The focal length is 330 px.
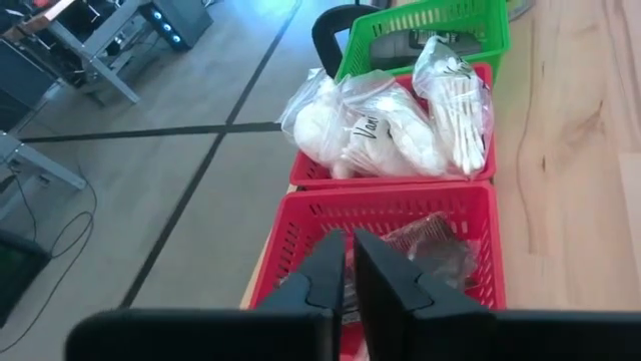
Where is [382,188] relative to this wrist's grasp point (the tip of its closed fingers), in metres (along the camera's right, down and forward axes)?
(0.032, -0.016, 0.119)

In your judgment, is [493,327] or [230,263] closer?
[493,327]

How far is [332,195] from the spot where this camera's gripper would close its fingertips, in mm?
135

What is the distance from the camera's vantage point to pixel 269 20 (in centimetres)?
282.9

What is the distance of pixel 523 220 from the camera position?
0.763 ft

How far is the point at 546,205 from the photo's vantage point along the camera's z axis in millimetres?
232

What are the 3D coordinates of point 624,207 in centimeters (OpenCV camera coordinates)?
(19.9, 1.5, 21.1)

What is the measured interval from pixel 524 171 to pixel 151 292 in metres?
1.702

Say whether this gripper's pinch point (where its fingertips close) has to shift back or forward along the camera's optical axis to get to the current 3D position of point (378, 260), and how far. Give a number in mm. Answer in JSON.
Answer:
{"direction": "back", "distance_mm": 30}

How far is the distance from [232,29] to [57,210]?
211.3 cm

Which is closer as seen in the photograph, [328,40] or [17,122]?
[328,40]

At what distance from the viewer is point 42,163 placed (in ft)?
7.607

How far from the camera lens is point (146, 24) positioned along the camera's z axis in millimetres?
3543

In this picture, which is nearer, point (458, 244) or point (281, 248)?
point (458, 244)

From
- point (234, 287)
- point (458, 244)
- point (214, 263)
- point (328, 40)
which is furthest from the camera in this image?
point (214, 263)

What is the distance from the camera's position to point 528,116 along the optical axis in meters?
0.278

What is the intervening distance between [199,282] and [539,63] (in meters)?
1.487

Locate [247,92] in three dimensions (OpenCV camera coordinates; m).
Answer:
(-0.525, -0.637, 2.275)

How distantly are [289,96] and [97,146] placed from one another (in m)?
1.925

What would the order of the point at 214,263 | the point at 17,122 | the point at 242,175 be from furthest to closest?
the point at 17,122 > the point at 242,175 > the point at 214,263

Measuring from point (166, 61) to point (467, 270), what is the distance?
12.341ft

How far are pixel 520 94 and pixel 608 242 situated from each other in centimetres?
14.8

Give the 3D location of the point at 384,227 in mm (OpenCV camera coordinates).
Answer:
(49, 35, 262)

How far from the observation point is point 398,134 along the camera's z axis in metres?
0.227

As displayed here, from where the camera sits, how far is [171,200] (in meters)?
1.906

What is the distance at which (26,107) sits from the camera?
3817 millimetres

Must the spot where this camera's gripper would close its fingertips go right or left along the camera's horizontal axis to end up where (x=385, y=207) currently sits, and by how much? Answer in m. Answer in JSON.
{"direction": "right", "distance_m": 0.036}
